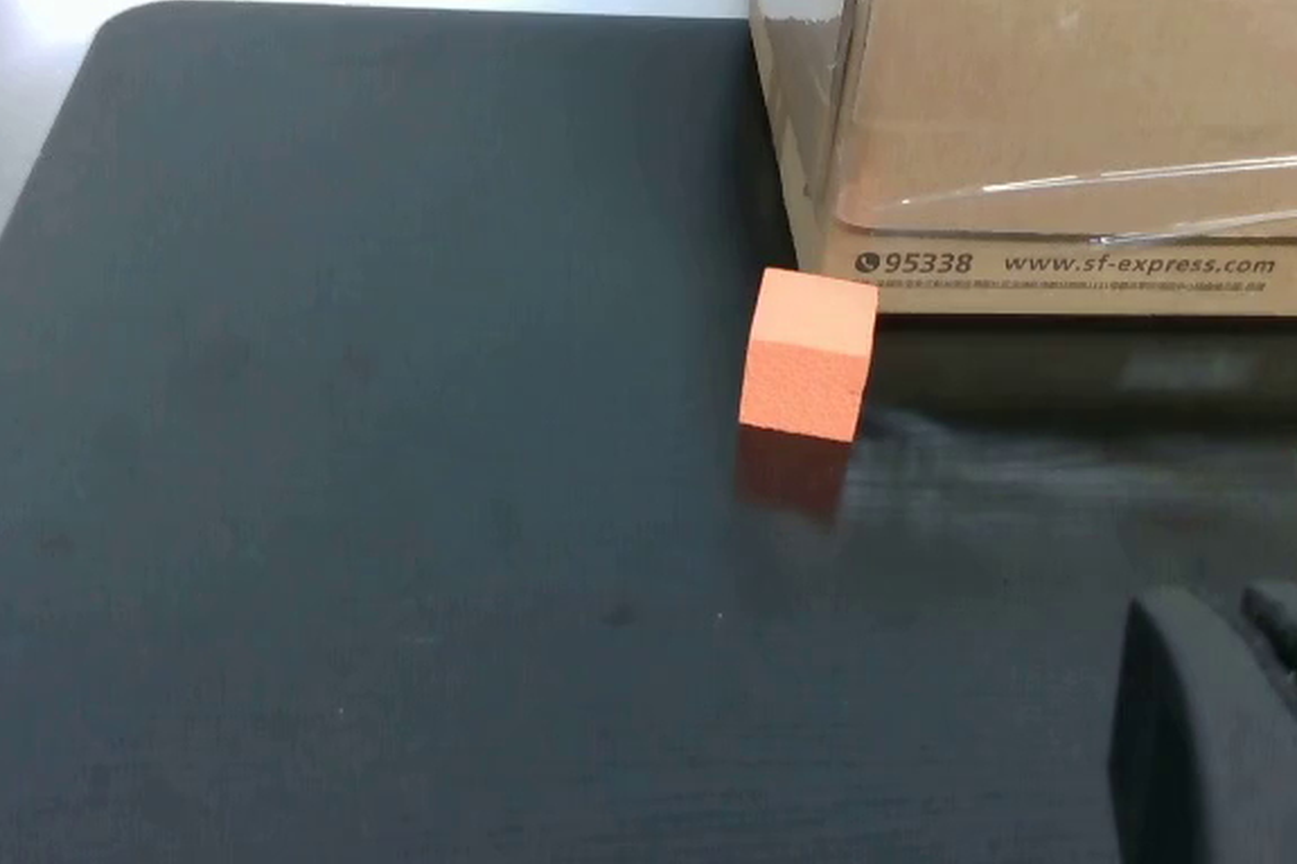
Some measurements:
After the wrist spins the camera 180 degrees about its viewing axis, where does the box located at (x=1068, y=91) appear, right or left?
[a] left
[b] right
a
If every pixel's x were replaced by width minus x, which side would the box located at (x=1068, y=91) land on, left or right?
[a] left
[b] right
a
